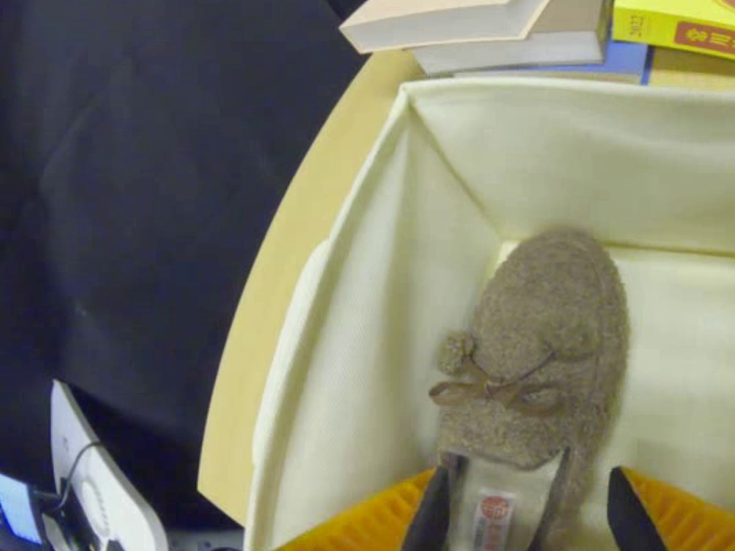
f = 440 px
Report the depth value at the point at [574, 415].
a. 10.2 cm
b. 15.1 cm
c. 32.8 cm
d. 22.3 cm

b. 15.1 cm

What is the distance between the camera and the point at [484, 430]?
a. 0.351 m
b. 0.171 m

b. 0.171 m

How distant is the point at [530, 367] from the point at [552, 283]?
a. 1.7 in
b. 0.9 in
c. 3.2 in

a. 1.7 in

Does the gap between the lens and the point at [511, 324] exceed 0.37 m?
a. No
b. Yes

a. No

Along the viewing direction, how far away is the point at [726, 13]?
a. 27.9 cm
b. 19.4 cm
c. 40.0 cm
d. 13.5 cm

b. 19.4 cm

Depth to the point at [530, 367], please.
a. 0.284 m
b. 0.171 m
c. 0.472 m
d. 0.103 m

b. 0.171 m

